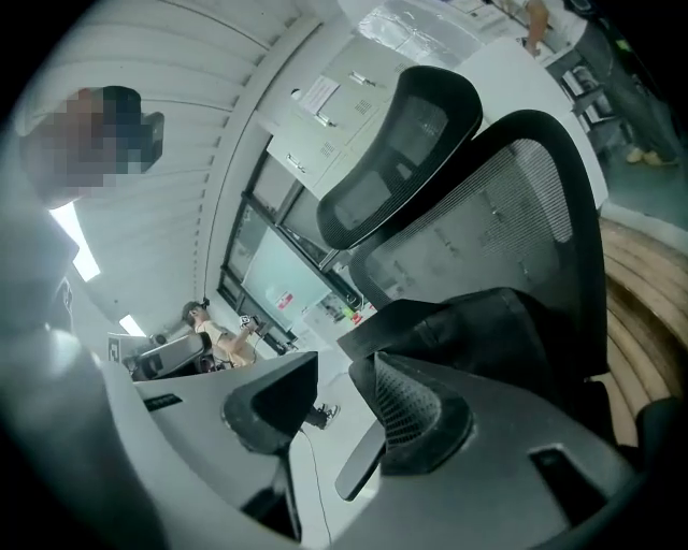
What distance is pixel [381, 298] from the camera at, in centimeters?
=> 43.8
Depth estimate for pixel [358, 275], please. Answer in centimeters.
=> 45.5
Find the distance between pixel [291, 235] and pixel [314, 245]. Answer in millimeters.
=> 313
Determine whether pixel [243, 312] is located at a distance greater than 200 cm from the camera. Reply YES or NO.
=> YES
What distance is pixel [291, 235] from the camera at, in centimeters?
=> 195.5
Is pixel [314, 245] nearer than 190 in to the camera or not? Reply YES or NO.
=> YES
